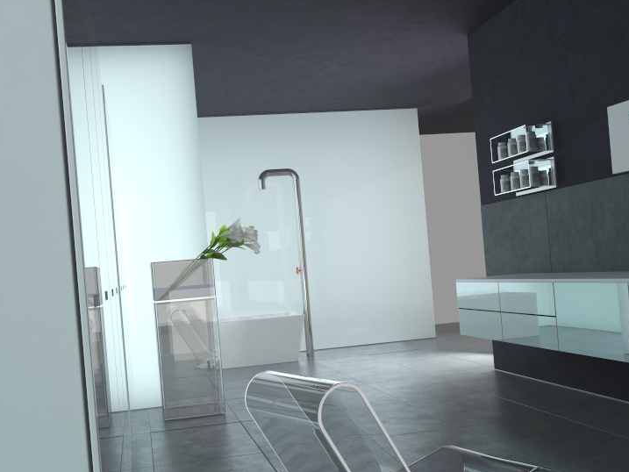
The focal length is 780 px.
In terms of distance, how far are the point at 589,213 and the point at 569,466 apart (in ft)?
9.03

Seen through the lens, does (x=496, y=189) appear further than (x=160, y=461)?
Yes

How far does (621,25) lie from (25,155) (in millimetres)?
5701

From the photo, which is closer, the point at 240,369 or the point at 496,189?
the point at 496,189

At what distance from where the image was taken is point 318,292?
486 inches

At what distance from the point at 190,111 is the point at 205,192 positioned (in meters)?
3.89

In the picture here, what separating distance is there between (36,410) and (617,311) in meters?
4.49

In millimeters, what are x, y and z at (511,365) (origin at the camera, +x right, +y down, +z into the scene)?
(2121, 1400, 8422)

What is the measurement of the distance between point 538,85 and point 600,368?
2707mm

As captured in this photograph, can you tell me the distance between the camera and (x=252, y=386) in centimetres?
344

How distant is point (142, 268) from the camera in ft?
26.2

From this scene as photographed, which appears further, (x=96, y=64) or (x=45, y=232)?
(x=96, y=64)

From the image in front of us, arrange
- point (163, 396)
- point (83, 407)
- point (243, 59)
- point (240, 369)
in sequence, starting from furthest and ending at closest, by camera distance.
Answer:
point (240, 369)
point (243, 59)
point (163, 396)
point (83, 407)

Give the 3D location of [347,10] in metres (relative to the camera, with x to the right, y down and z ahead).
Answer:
(0.32, -2.19, 7.67)

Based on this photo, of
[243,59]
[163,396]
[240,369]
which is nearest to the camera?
[163,396]

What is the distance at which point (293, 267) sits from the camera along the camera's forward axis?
12.3m

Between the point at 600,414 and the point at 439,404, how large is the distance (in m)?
1.43

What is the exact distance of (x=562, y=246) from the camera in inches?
285

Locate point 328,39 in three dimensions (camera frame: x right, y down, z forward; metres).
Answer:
(0.15, -2.14, 8.58)

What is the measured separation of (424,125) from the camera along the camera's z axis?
14.7 metres

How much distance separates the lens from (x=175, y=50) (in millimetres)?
8210

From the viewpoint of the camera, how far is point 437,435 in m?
5.76

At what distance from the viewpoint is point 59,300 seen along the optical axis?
1.64 metres
